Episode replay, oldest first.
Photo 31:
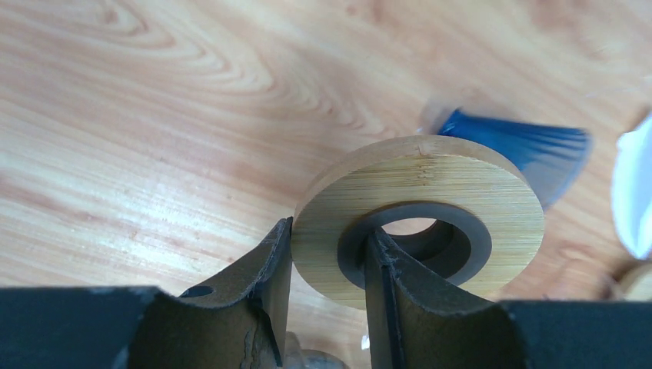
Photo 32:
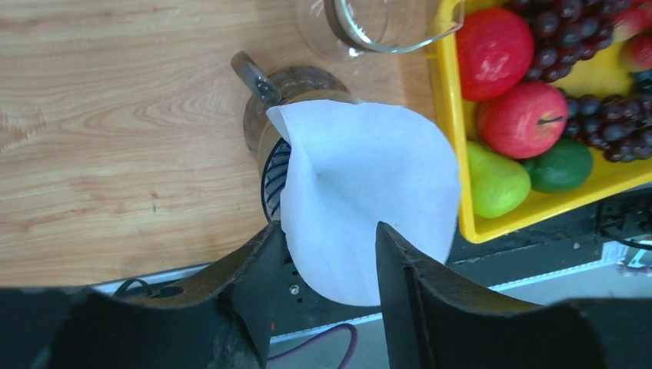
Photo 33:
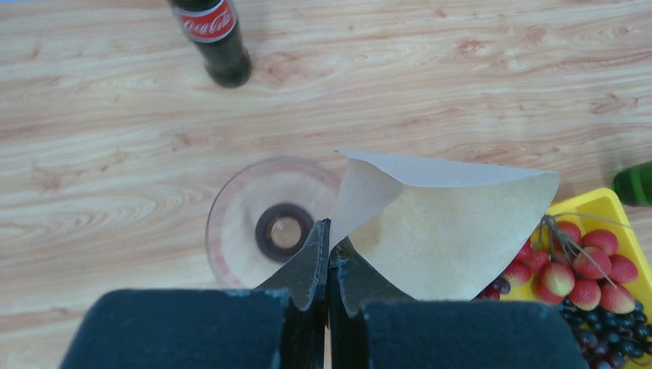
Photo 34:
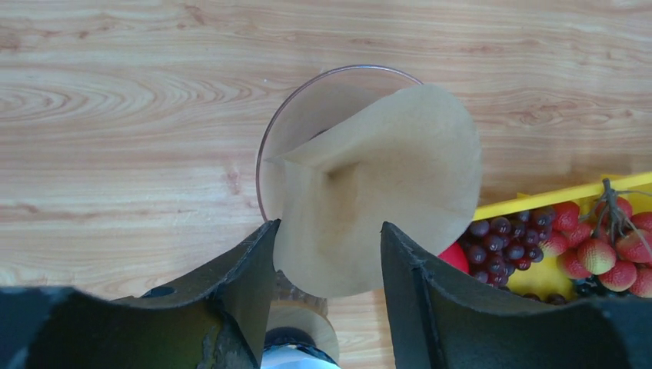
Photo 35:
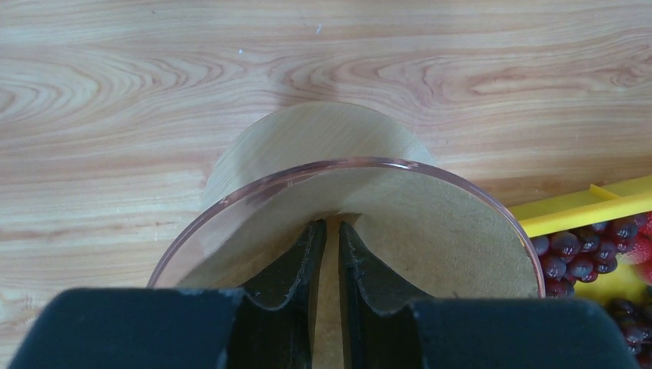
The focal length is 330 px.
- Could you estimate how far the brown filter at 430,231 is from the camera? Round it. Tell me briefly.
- The estimated depth of the brown filter at 430,231 from the camera is 14 centimeters.
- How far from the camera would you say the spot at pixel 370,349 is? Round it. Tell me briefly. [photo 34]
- The range from the camera to the spot at pixel 370,349 is 42 centimeters.
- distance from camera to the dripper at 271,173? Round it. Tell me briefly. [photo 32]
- The dripper at 271,173 lies at roughly 18 centimeters from the camera.
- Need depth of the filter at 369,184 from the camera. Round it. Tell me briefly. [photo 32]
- Looking through the camera, the filter at 369,184 is about 19 centimeters away.
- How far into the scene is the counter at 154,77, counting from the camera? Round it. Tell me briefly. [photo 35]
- Seen from the camera, the counter at 154,77 lies at a depth of 27 centimeters.
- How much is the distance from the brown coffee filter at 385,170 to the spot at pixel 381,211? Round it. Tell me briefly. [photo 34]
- Straight-line distance, the brown coffee filter at 385,170 to the spot at pixel 381,211: 2 centimeters.
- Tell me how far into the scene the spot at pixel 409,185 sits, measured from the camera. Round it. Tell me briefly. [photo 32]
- Looking through the camera, the spot at pixel 409,185 is about 18 centimeters away.
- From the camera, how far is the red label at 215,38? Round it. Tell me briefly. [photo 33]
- The camera is separated from the red label at 215,38 by 36 centimeters.
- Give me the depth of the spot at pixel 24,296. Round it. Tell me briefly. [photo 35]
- From where the picture was taken, the spot at pixel 24,296 is about 33 centimeters away.
